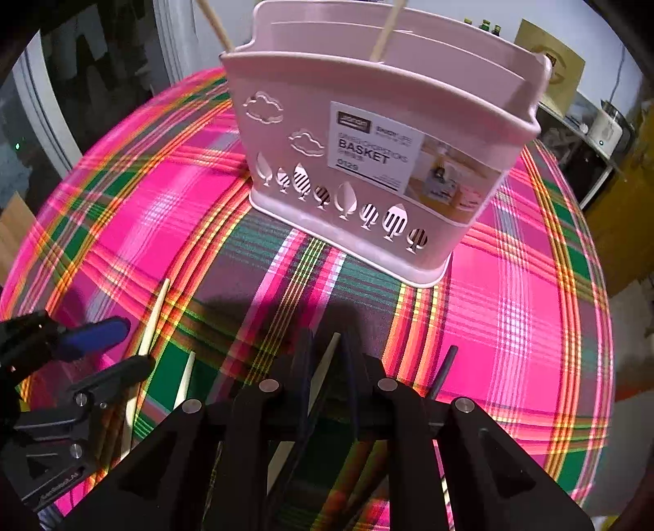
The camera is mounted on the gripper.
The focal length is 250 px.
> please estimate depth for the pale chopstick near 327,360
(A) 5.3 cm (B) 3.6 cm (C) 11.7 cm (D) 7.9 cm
C
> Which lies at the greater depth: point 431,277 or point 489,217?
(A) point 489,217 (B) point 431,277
A
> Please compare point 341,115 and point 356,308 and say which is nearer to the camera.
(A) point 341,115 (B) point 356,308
A
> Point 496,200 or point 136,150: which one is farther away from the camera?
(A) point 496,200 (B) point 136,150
B
